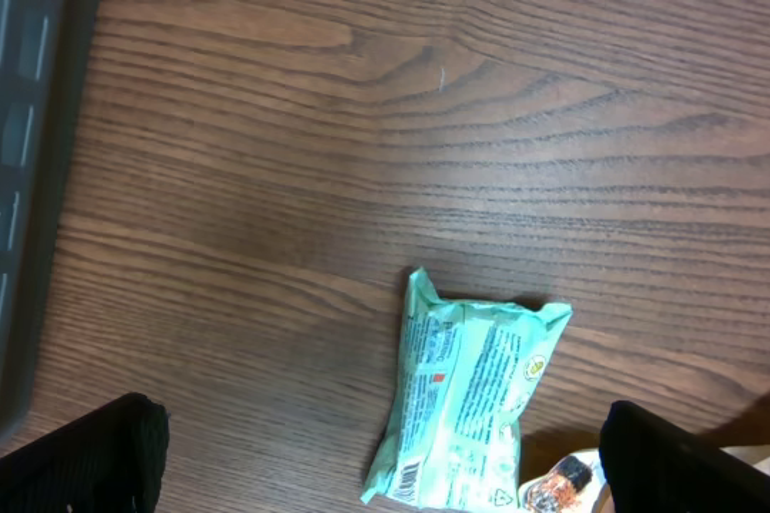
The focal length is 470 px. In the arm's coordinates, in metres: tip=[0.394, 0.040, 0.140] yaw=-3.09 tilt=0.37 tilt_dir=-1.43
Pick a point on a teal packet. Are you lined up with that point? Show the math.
Teal packet: at (476, 346)
Spot straight below the gripper: (386, 299)
Offset right in the picture ≈ 0.041 m
Offset up in the picture ≈ -0.016 m
Picture right, in the arm's axes = (cos(yaw), sin(yaw)) = (cos(-3.09), sin(-3.09)) = (-0.999, -0.052)
Picture up, in the arm's axes = (-sin(yaw), cos(yaw)) = (0.052, -0.999)
Move = offset right * picture right + offset up * picture up = 0.041 * (-0.999, -0.052) + (-0.016) * (0.052, -0.999) = (-0.042, 0.014) m
Goal = tip + move = (0.394, 0.040) + (-0.042, 0.014) = (0.352, 0.054) m
Distance to move = sqrt((-0.042)^2 + 0.014^2) = 0.044 m
Lined up (within 0.02 m)? 0.044 >= 0.02, so no
